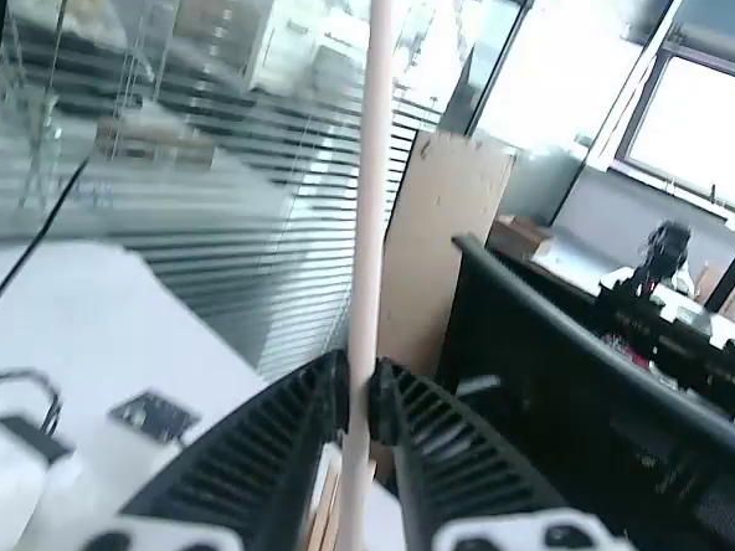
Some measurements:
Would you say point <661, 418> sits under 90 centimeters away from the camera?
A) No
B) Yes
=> B) Yes
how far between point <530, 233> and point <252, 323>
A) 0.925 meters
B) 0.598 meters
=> A) 0.925 meters
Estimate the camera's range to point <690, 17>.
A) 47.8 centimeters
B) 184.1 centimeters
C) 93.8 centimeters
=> B) 184.1 centimeters
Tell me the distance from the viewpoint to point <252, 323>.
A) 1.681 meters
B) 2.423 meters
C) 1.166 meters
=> C) 1.166 meters
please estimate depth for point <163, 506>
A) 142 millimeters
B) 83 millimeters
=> B) 83 millimeters
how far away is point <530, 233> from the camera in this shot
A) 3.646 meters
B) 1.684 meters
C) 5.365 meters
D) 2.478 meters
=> B) 1.684 meters
